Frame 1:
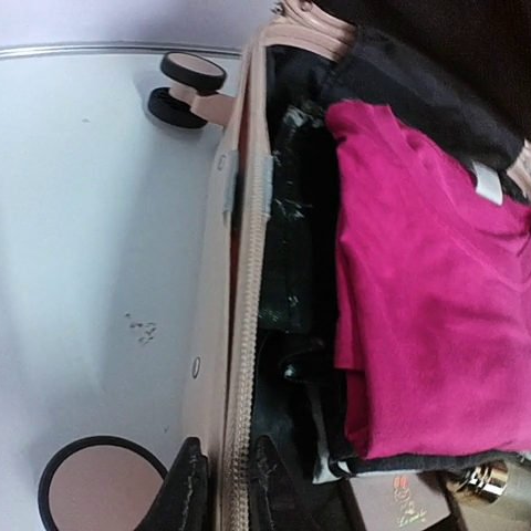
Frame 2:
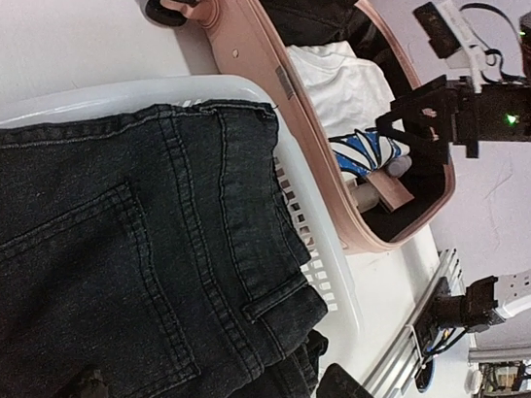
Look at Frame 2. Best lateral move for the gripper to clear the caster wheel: right.
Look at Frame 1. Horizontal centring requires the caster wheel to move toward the right.
